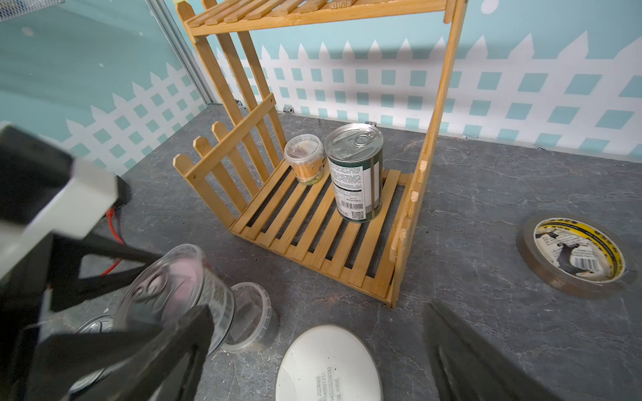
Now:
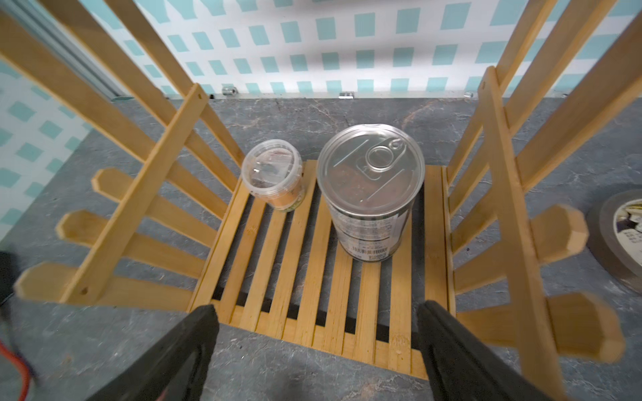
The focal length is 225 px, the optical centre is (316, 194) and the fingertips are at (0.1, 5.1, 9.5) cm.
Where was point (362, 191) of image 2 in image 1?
[347, 153]
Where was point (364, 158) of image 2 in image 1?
[353, 139]
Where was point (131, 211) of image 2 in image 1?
[222, 149]
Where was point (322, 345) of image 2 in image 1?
[308, 262]
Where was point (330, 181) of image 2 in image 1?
[331, 148]
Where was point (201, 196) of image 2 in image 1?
[257, 161]
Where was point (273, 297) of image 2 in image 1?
[284, 232]
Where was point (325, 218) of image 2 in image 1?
[330, 195]
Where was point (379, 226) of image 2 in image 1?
[352, 174]
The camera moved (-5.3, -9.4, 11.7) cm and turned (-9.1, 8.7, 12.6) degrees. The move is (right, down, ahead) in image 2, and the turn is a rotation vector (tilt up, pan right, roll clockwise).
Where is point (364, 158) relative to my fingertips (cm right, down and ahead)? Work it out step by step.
In image 1: (353, 139)
Lens distortion: small
Without the rotation = (353, 139) rotated by (9.1, -8.7, -12.6) degrees = (302, 97)
Shift in x = 302 − 364 = -62 px
Pixels from centre = 302 − 316 = -14 px
Depth = (focal length × move right − pixels from centre × move ahead) ÷ shift = (225 × (-5.3) − (-14) × 11.7) ÷ (-62) = (-1192.5 − (-163.8)) ÷ (-62) = -1028.7 ÷ (-62) = 16.6 cm
Right of the camera ≈ 3.6 cm
Down from the camera ≈ -2.5 cm
From the fingertips = (right, down, depth) − fingertips = (3.6, -2.5, 16.6) − (0.1, 5.1, 9.5) = (3.5, -7.6, 7.1) cm
Would closing now pinch that exact spot? no
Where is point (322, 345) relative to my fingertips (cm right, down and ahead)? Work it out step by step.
In image 1: (308, 262)
Lens distortion: small
Without the rotation = (308, 262) rotated by (9.1, -8.7, -12.6) degrees = (285, 229)
Shift in y = 229 − 345 = -116 px
Pixels from centre = 229 − 194 = 35 px
Depth = (focal length × move down − pixels from centre × move ahead) ÷ shift = (225 × (-9.4) − 35 × 11.7) ÷ (-116) = (-2115 − 409.5) ÷ (-116) = -2524.5 ÷ (-116) = 21.8 cm
Right of the camera ≈ 0.6 cm
Down from the camera ≈ 13.7 cm
From the fingertips = (right, down, depth) − fingertips = (0.6, 13.7, 21.8) − (0.1, 5.1, 9.5) = (0.5, 8.6, 12.3) cm
Would closing now pinch that exact spot? no
